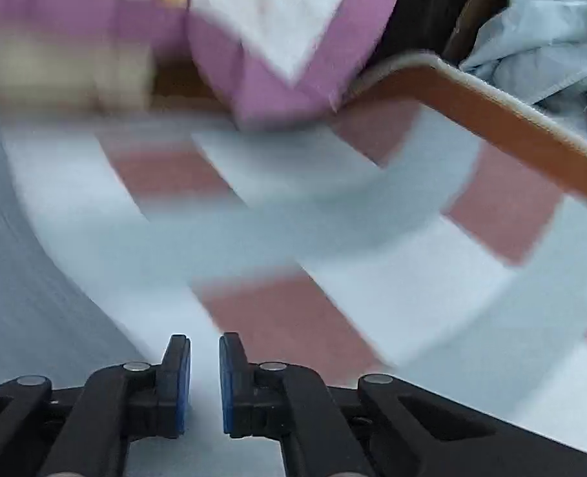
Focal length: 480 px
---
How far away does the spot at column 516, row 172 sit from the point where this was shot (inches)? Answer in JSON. {"estimate_in": 12}
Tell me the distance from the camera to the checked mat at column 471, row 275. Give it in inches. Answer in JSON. {"estimate_in": 11}
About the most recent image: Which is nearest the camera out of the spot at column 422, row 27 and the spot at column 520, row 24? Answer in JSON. {"estimate": "spot at column 520, row 24"}
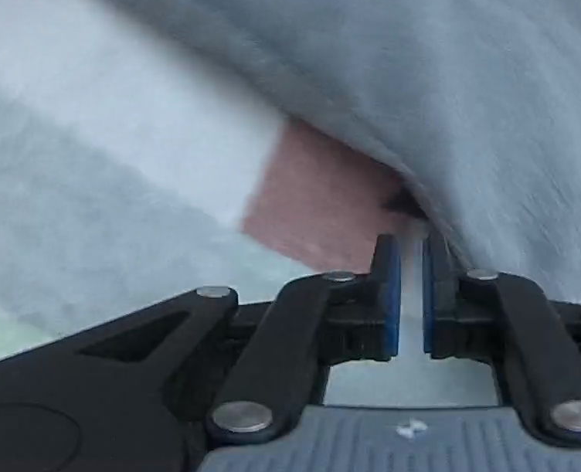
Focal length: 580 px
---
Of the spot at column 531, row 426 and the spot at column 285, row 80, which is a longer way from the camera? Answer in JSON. {"estimate": "spot at column 285, row 80"}
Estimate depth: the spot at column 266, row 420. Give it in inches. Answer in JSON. {"estimate_in": 3}
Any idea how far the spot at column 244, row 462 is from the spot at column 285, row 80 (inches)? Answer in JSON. {"estimate_in": 8}
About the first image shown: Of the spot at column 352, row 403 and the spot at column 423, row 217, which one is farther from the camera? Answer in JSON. {"estimate": "spot at column 423, row 217"}
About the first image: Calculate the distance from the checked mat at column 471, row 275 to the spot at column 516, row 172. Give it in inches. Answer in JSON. {"estimate_in": 3}
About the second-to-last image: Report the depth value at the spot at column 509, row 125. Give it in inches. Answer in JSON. {"estimate_in": 12}
